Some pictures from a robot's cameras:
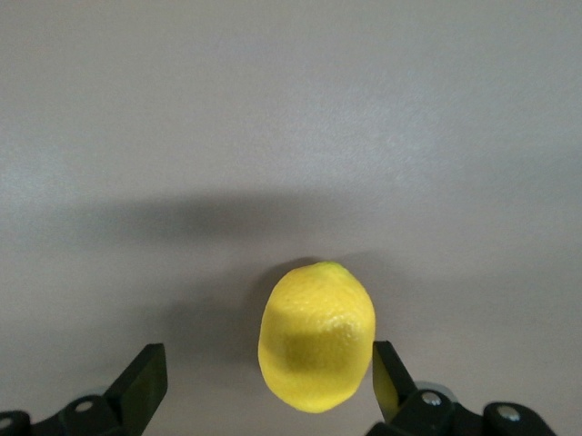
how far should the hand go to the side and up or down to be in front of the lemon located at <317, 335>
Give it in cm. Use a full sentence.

Depth aside, aligning with the lemon located at <317, 335> needs a move of 2.3 cm to the right and 0.4 cm up.

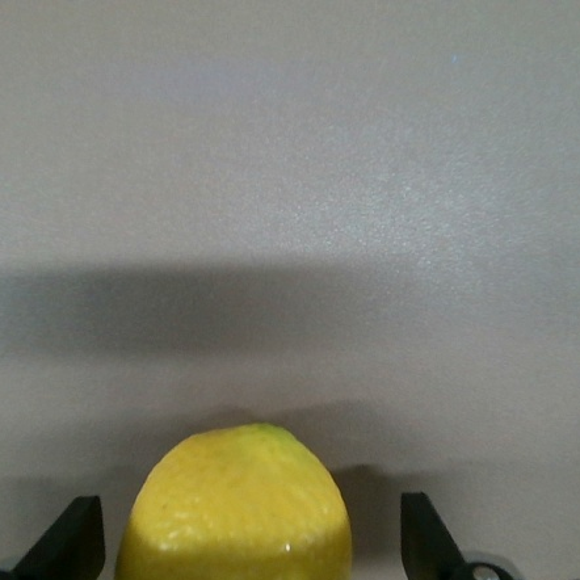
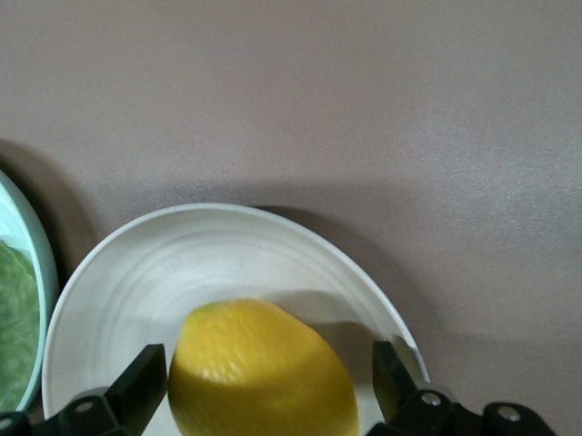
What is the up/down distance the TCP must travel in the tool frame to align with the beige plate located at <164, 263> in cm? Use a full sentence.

In the gripper's frame, the beige plate located at <164, 263>'s up/down displacement from the approach line is 3.4 cm up.

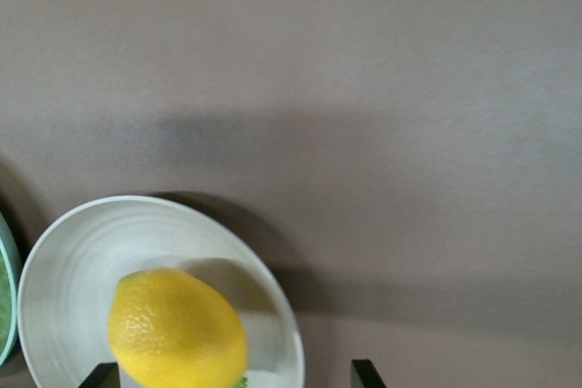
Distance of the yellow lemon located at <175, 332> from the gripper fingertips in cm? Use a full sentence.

The distance separating the yellow lemon located at <175, 332> from the fingertips is 4.4 cm.

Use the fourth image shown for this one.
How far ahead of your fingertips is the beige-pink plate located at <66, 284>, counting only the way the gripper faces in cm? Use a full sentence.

Along where the gripper points, the separation between its tips and the beige-pink plate located at <66, 284> is 10.4 cm.

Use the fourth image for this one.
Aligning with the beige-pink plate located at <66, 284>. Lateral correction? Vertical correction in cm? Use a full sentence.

Depth aside, aligning with the beige-pink plate located at <66, 284> needs a move of 12.1 cm to the left and 0.7 cm up.

